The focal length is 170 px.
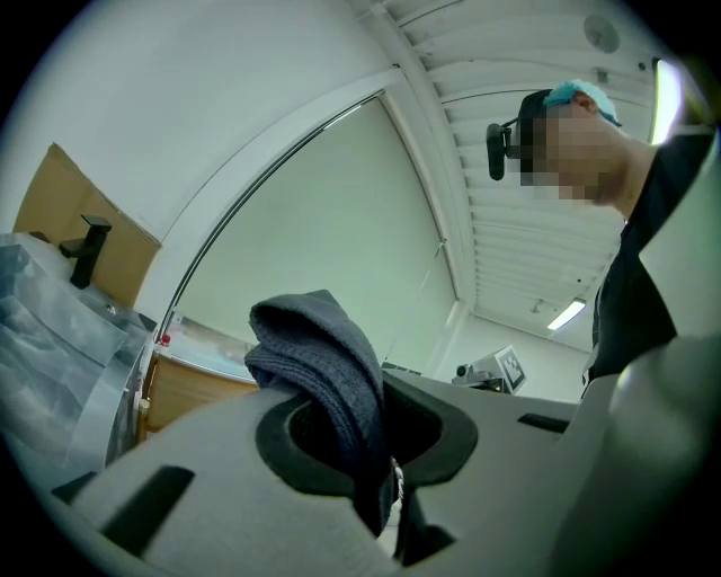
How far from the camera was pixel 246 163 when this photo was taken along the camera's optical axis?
42.7 centimetres

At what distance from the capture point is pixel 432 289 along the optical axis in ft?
7.175

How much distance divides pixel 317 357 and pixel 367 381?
2.9cm

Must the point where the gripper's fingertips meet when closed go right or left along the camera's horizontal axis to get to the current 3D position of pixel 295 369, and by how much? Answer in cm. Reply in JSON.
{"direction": "left", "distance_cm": 3.9}

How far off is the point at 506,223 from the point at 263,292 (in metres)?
2.553

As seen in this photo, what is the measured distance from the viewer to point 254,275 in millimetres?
723

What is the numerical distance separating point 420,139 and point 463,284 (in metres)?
2.546

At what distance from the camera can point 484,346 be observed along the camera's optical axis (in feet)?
10.266

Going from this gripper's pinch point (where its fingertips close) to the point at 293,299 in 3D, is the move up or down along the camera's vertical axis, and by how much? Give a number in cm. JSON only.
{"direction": "up", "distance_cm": 4.6}

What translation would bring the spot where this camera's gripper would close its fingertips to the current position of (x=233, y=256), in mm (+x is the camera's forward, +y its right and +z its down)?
(534, -563, -180)

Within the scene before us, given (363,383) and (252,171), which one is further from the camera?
(252,171)

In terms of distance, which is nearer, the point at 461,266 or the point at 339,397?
the point at 339,397

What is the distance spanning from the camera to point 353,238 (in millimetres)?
1099

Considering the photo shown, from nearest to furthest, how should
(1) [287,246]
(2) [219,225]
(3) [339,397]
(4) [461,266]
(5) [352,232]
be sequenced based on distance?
(3) [339,397] < (2) [219,225] < (1) [287,246] < (5) [352,232] < (4) [461,266]

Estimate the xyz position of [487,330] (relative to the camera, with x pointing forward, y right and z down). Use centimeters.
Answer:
(329.6, 289.8, 104.5)

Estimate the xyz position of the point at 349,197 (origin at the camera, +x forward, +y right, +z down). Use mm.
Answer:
(1008, -66, -554)

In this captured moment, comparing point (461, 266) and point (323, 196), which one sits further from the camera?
point (461, 266)

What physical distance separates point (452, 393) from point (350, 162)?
4.002ft

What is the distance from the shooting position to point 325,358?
0.252 ft

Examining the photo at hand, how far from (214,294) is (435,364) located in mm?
3456

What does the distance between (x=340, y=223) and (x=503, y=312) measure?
13.436 ft

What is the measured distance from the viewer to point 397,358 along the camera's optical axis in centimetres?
192.0

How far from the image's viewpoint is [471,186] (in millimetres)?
1564

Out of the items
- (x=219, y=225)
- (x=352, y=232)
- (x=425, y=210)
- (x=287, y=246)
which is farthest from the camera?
(x=425, y=210)

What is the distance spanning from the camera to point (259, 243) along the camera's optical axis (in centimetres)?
71.5

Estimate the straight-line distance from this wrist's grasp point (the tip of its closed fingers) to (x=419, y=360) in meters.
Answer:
2.799

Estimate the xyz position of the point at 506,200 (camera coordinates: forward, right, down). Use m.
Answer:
(1.415, 1.607, -0.937)
